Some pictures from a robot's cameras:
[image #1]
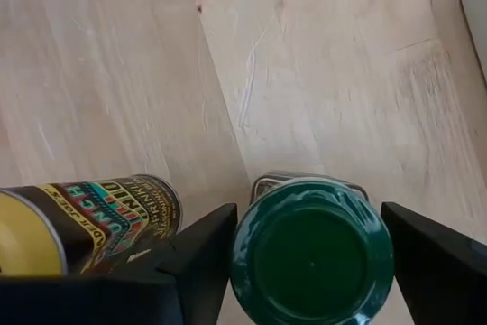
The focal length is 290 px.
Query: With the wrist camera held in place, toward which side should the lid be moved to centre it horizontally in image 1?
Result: Right.
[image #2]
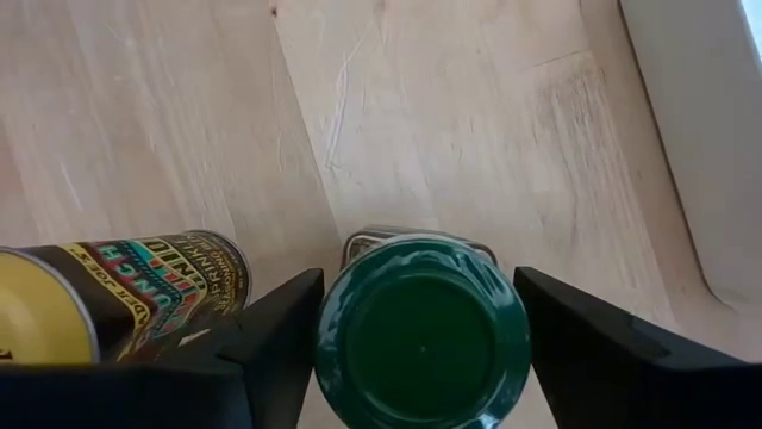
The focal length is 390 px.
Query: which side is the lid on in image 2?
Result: Left.
